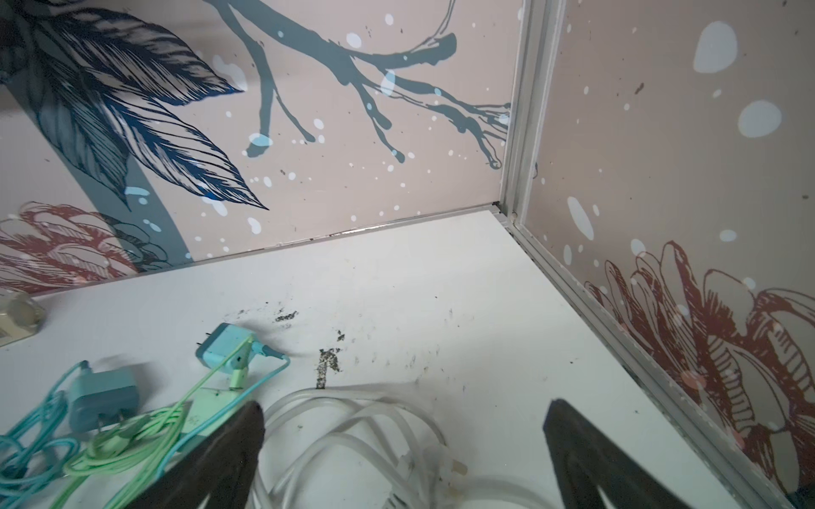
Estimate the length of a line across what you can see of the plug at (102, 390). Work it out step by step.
Real span ≈ 4.8 cm
Edges: (102, 371), (104, 425)
Span in the image = √((104 − 102)² + (425 − 371)²) = 54 px
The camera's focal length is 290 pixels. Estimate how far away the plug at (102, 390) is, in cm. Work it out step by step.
Depth = focal length × real span / span in the image = 290 × 4.8 / 54 = 25.8 cm
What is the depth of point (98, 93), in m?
0.354
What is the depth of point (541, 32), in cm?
38.1
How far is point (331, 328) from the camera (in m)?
0.333
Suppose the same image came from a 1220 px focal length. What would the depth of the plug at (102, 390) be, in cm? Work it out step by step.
Depth = focal length × real span / span in the image = 1220 × 4.8 / 54 = 108.4 cm
